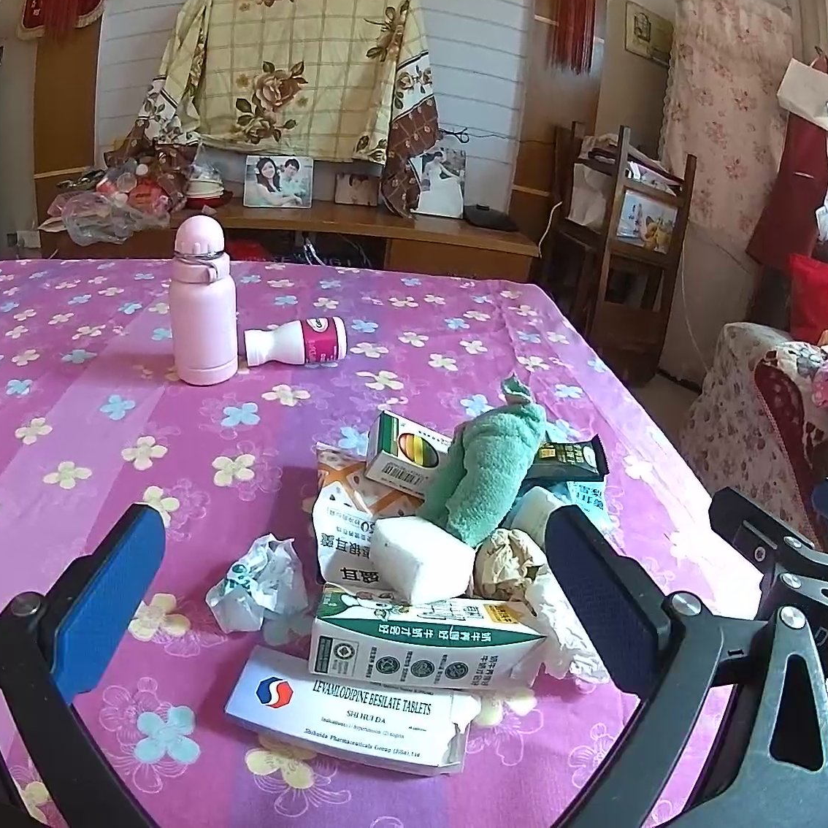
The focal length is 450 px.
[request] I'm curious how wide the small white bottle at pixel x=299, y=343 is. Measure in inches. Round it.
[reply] 2in
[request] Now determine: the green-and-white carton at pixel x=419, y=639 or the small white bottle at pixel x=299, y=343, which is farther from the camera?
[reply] the small white bottle
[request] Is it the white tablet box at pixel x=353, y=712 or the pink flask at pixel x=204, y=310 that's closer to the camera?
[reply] the white tablet box
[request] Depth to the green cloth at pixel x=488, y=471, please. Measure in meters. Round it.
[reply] 0.26m
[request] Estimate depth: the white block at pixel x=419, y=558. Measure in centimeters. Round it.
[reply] 22cm
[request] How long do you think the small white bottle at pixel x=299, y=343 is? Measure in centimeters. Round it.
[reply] 12cm
